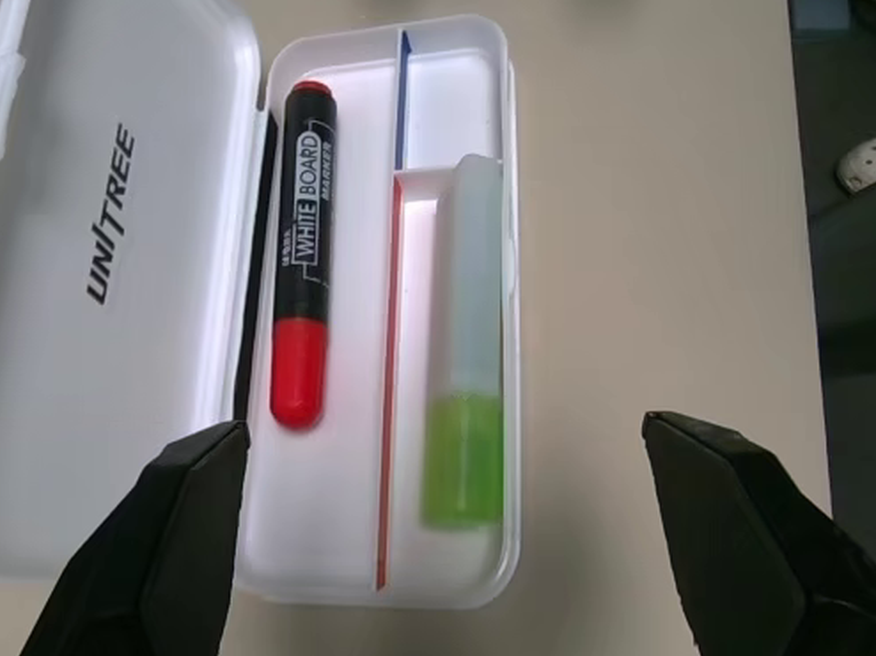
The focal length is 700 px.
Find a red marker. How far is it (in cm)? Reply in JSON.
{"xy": [309, 112], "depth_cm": 23.8}
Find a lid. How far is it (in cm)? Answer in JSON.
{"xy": [80, 337], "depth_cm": 17.6}
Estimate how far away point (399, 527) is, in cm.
20.1
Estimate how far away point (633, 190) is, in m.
0.22
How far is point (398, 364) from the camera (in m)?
0.22
